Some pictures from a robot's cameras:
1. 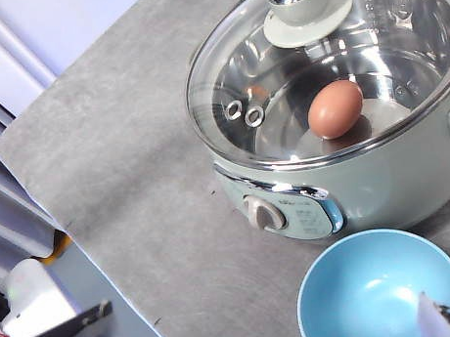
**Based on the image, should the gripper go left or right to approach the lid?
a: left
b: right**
b

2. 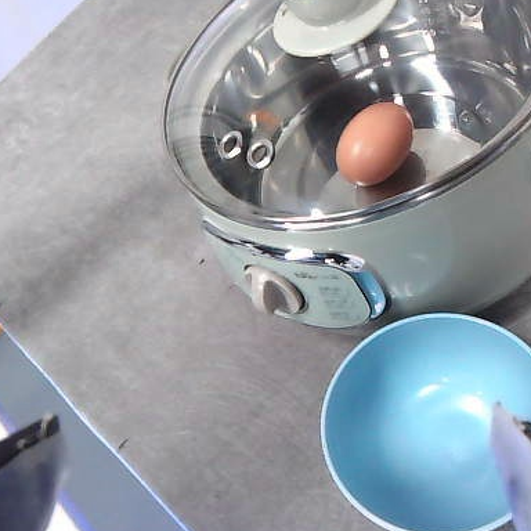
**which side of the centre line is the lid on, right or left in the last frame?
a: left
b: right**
b

